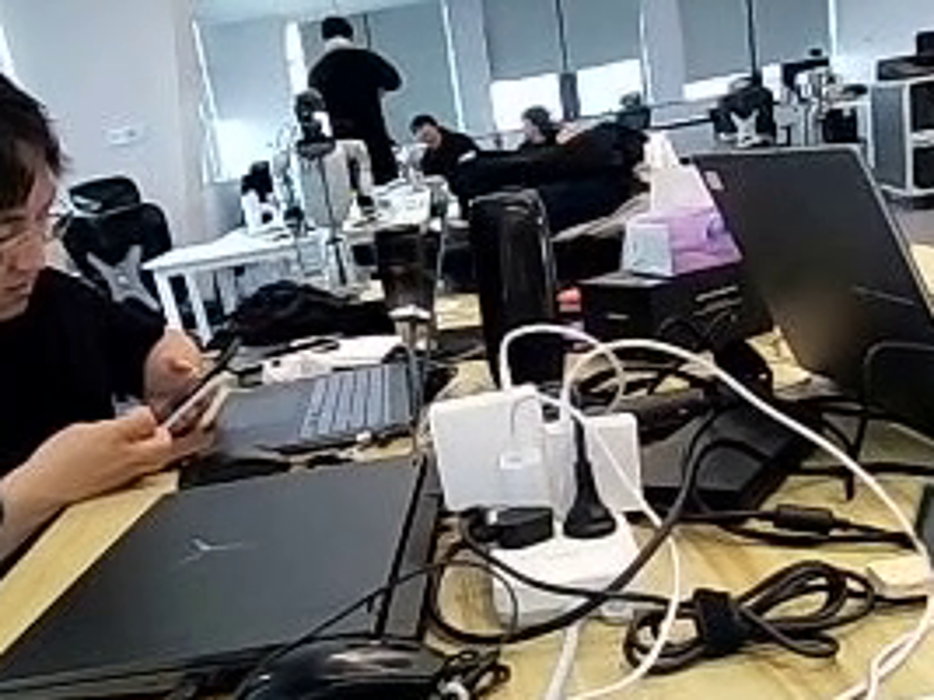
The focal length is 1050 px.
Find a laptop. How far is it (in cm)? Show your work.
Pixel: (229, 572)
Opposite edges: (45, 614), (431, 550)
Size in the image = √((431 - 45)² + (614 - 550)²) = 391 px
Real size ≈ 25.9 cm
Depth = focal length · real size / size in the image = 1050 · 25.9 / 391 = 69.6 cm
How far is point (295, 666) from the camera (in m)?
0.54
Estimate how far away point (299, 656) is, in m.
0.55
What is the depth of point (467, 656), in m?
0.57
